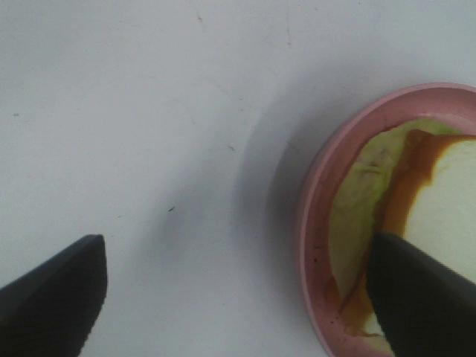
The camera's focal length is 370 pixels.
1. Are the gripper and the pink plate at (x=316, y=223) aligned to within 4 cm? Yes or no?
No.
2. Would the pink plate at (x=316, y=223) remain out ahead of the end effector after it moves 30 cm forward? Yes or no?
No.
